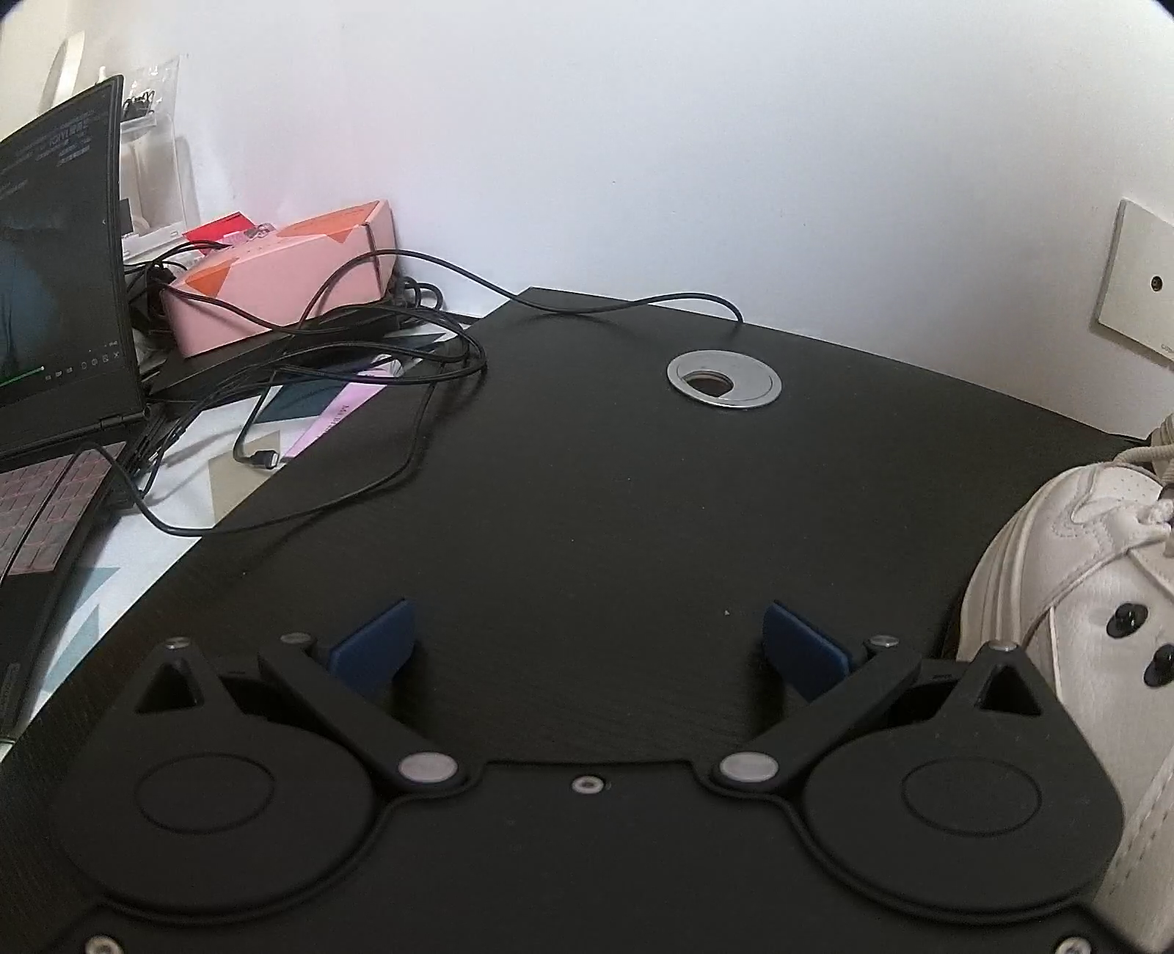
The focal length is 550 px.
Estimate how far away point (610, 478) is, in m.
0.210
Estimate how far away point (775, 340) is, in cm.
31.2
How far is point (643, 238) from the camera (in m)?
0.346
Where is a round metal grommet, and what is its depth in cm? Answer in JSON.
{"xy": [723, 379], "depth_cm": 27.0}
